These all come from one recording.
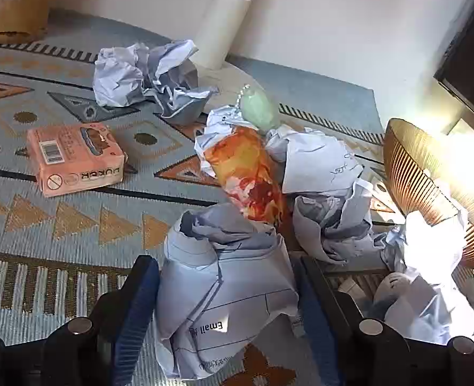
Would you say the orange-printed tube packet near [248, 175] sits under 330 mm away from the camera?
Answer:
yep
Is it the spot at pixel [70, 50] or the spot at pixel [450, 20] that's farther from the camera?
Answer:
the spot at pixel [450, 20]
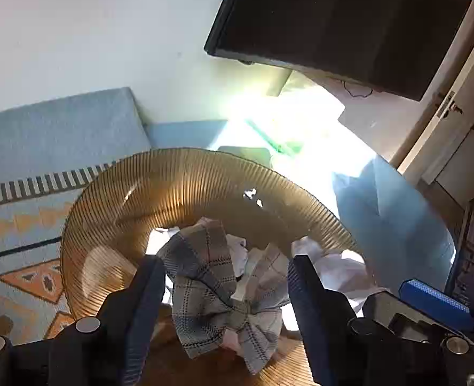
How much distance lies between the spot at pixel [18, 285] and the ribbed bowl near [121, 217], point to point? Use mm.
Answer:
roughly 109 mm
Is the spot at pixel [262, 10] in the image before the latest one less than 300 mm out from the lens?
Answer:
nope
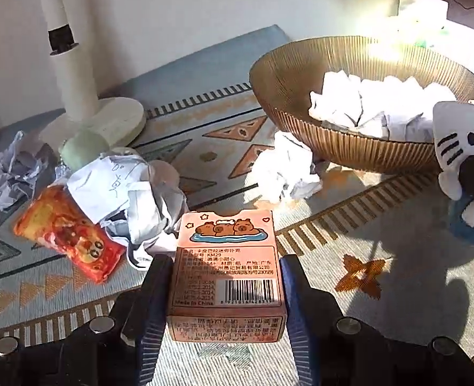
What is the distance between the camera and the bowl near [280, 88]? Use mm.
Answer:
roughly 367 mm
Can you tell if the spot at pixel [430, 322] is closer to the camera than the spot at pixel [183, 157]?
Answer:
yep
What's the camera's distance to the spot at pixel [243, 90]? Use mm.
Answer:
roughly 447 mm
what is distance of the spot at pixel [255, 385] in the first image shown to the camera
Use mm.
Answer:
roughly 145 mm
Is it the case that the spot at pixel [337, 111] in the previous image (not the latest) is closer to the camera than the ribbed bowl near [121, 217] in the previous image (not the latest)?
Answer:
nope
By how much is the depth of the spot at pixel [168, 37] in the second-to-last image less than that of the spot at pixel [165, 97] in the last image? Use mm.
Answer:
72 mm
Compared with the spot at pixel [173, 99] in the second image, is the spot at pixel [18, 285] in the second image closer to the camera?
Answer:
yep
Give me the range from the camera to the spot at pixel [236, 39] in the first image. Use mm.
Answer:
roughly 442 mm
